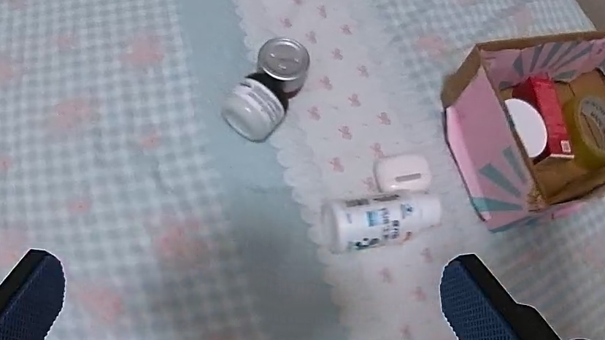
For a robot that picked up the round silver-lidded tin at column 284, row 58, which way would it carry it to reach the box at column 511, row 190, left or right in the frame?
right
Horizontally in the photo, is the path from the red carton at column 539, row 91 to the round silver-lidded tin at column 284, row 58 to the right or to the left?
left
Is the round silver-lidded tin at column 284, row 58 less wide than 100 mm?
yep
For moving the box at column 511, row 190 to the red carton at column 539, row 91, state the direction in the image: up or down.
up
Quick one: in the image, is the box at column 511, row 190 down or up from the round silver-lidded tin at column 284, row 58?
down
